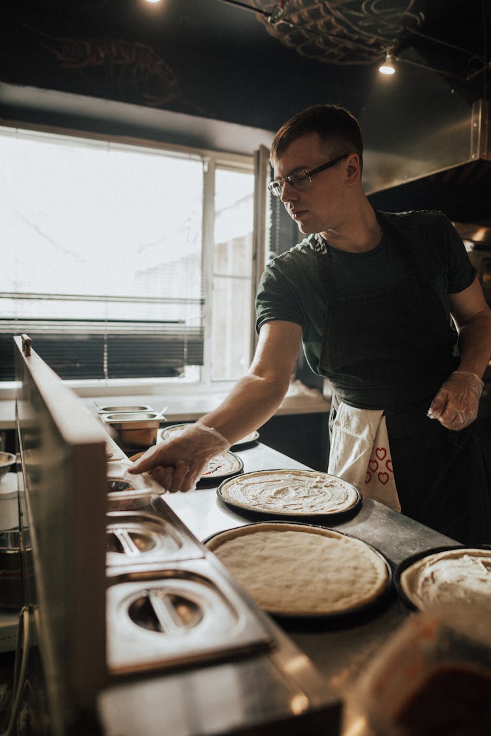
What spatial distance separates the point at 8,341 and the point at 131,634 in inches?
109

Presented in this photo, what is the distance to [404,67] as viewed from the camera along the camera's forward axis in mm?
3025

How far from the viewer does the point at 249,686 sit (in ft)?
1.65

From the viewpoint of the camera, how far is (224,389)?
3643 millimetres

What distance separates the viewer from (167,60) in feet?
9.82

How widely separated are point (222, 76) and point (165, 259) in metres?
1.18

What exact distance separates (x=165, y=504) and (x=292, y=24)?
2.57 metres

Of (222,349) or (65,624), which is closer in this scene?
(65,624)

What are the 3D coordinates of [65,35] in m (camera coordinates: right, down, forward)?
(-0.98, -1.80, 2.75)

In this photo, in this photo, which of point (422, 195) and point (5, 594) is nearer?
point (5, 594)

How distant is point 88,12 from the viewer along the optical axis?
108 inches

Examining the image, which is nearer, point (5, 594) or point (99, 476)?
point (99, 476)

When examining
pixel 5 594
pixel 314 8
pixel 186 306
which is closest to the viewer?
pixel 5 594

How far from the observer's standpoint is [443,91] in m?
2.84

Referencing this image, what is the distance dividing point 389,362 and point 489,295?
1.90 metres

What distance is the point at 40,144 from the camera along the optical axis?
10.1 ft

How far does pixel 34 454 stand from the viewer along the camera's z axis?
87cm

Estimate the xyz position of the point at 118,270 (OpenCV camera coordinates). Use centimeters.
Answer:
(-82, -63, 325)

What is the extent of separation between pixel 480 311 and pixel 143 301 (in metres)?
2.12

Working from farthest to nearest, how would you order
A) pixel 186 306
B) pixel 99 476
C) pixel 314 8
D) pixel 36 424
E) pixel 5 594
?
1. pixel 186 306
2. pixel 314 8
3. pixel 5 594
4. pixel 36 424
5. pixel 99 476

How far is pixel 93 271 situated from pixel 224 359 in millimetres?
1103

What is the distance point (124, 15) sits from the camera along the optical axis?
2.81 meters

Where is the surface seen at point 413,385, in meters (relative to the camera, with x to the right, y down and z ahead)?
(0.57, 0.06, 1.71)
